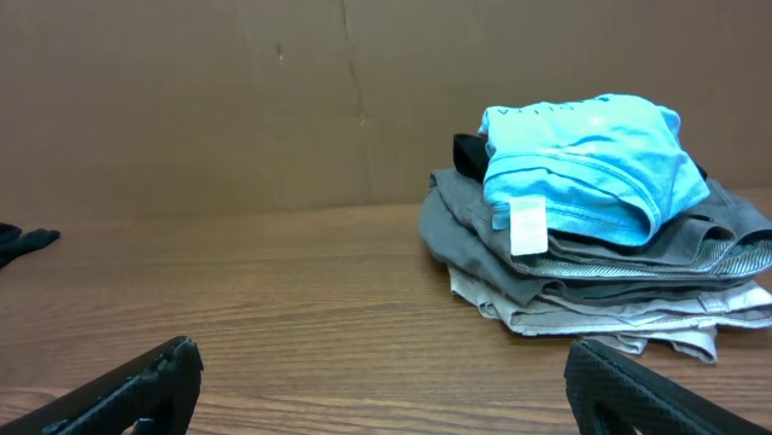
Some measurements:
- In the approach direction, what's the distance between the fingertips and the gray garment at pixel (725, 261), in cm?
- Approx. 19.3 centimeters.
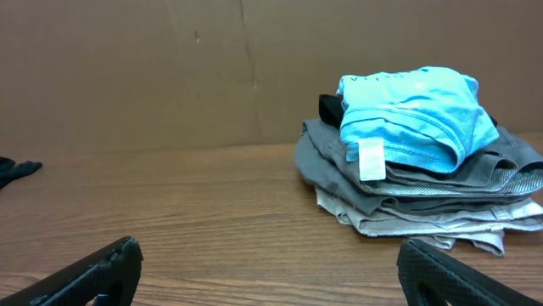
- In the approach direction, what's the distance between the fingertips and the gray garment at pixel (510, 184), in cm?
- Approx. 19.1 centimeters.
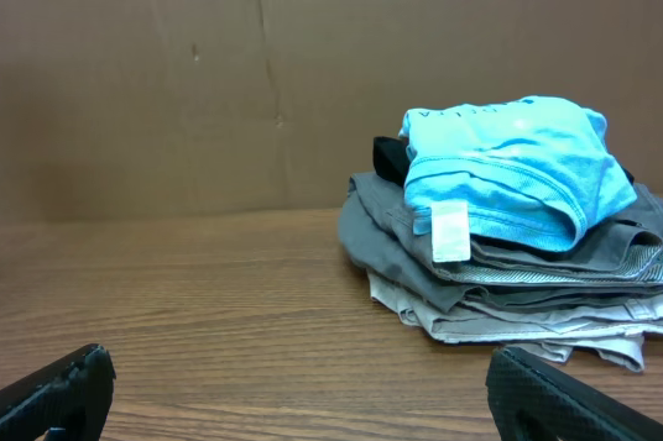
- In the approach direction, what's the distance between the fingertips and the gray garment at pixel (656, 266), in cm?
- Approx. 19.2 centimeters.
